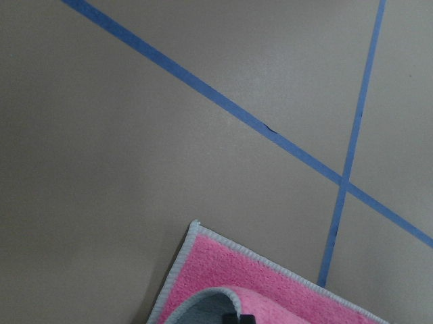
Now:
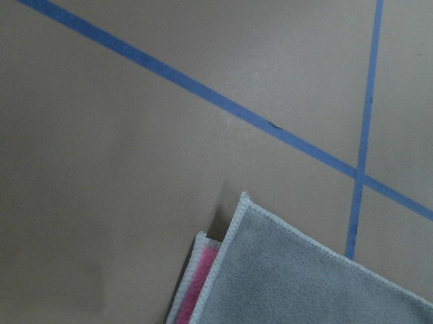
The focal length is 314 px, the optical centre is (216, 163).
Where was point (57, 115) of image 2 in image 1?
[74, 100]
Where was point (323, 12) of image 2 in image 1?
[324, 28]
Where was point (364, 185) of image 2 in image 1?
[347, 192]
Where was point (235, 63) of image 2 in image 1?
[239, 68]
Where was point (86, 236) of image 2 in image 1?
[91, 213]
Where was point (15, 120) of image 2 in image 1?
[36, 101]
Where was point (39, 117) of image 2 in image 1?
[58, 101]
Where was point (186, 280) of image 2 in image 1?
[178, 261]
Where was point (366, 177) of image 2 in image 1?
[350, 185]
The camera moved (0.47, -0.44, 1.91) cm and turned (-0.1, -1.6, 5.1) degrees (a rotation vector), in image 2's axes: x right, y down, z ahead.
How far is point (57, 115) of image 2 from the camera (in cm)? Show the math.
Match in image 1: (74, 100)
Lens distortion: small
With the camera's turn undone = (74, 100) rotated by (0.1, 1.6, -5.1) degrees = (79, 113)
Shift in x = 79 - 57 = 22 px
Pixels from centre = 79 - 216 = -137 px
Depth = (focal length * move right - pixels from centre * move ahead) / shift = (314 * 0.47 - (-137) * 1.91) / 22 = (147.58 - (-261.67)) / 22 = 409.25 / 22 = 18.6 cm
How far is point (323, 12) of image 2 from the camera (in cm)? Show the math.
Match in image 1: (324, 28)
Lens distortion: small
With the camera's turn undone = (324, 28) rotated by (0.1, 1.6, -5.1) degrees = (321, 17)
Shift in y = 17 - 12 = 5 px, too small to triangulate
Depth ≈ 30.1 cm
